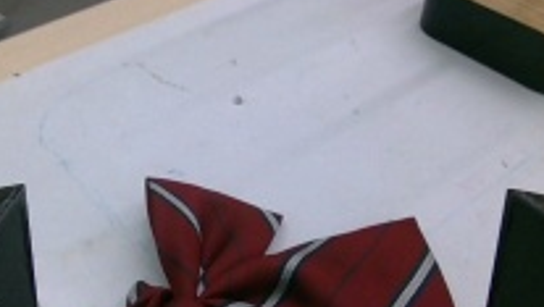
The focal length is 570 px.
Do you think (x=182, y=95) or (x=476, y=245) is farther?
(x=182, y=95)

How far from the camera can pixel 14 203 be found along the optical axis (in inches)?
3.37

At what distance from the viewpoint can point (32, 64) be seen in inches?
13.14

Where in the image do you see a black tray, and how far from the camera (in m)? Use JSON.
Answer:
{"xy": [500, 38], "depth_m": 0.306}

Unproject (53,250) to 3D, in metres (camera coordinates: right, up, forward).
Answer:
(-0.086, -0.038, 0.215)

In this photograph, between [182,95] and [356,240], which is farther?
[182,95]

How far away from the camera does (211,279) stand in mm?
199

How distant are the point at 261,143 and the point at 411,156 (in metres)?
0.068

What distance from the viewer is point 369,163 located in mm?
261

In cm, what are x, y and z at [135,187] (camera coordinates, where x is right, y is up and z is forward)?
(-5.9, -1.5, 24.2)

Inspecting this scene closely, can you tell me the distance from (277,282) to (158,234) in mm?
46

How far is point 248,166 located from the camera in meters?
0.255

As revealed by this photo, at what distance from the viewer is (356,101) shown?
0.293 metres

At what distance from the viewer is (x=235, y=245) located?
0.698ft

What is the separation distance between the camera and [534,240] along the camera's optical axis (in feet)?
0.306

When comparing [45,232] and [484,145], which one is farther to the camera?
[484,145]

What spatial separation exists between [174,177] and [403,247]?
0.099 meters
